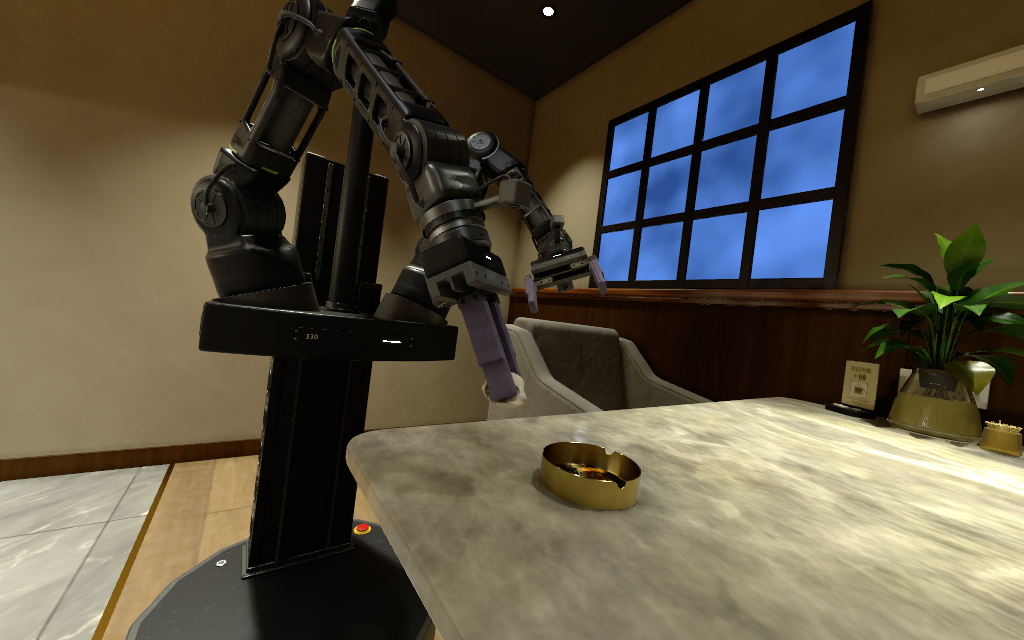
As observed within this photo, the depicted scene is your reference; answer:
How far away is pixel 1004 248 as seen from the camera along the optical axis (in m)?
1.033

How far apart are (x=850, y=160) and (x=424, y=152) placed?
1665mm

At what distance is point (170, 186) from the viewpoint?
1709 millimetres

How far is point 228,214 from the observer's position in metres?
0.587

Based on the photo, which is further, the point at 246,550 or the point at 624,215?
the point at 624,215

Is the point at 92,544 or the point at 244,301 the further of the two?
the point at 92,544

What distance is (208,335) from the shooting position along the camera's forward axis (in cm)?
57.2

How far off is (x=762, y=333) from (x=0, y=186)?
3.108 metres

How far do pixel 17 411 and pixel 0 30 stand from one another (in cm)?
150.7

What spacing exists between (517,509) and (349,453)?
0.203 metres

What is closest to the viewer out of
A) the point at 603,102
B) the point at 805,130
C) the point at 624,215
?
the point at 805,130

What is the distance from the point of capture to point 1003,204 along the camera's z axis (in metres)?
1.041

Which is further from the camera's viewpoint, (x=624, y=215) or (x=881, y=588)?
(x=624, y=215)

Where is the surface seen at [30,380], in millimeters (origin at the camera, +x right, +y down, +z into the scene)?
(-2014, 253, 1505)

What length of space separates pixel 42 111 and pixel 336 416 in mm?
1917

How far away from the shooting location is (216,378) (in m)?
1.863

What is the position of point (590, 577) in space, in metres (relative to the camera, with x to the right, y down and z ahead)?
(0.053, 0.175, 0.244)

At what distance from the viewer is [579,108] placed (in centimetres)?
251.1

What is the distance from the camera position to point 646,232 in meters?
1.974

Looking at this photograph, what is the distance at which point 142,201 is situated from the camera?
5.439 ft

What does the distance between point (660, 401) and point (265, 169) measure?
5.494 feet

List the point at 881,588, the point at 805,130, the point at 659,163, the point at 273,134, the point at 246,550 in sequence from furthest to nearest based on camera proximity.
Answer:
the point at 659,163 → the point at 805,130 → the point at 246,550 → the point at 273,134 → the point at 881,588

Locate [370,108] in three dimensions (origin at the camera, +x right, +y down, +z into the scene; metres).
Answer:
(-0.165, -0.247, 0.420)
